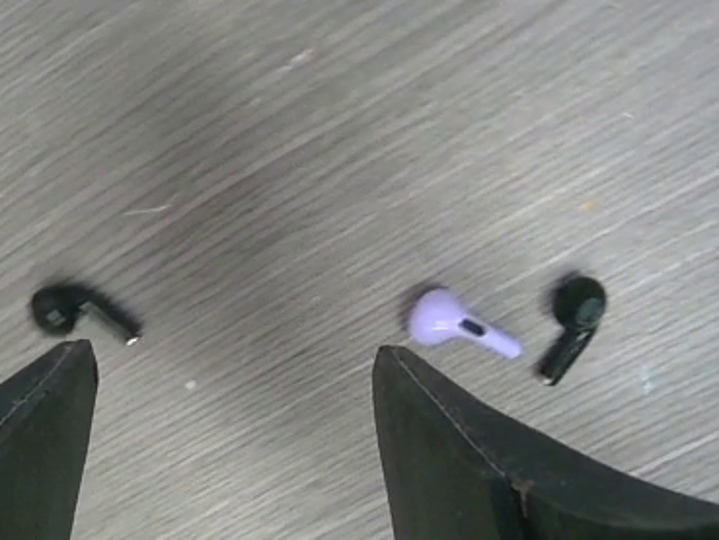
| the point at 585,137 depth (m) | 0.217 |
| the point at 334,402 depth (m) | 0.227 |
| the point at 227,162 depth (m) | 0.211 |
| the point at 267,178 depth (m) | 0.213 |
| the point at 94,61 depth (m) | 0.203 |
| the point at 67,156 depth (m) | 0.208 |
